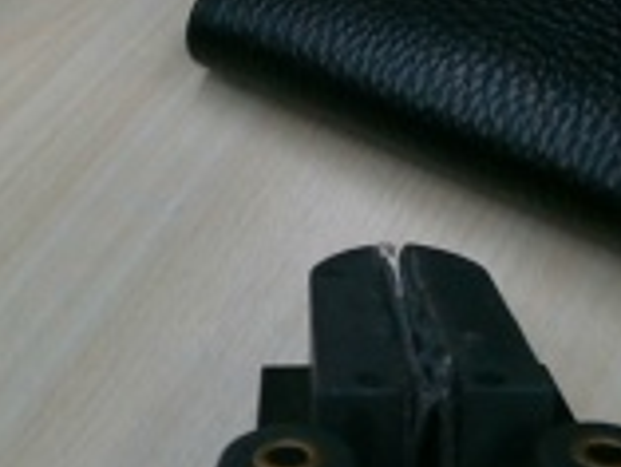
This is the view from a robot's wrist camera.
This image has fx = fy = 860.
In this picture, how far from the camera is the point at (480, 191) in inches? -> Close to 6 inches.
Camera distance of the point at (563, 338) in inches? -> About 5 inches.
In three-dimensional space, how far apart are the point at (563, 338) and the point at (120, 231) in inches? -> That's roughly 3 inches.
What is the Euclidean distance between the point at (144, 5) and the point at (480, 191) in inches? -> It's about 3 inches.
Estimate depth: the point at (397, 61). Measure in inches. -> I'd say 6 inches.
what is distance of the point at (144, 5) to the camera
Measure in inches. -> It's 7 inches away.
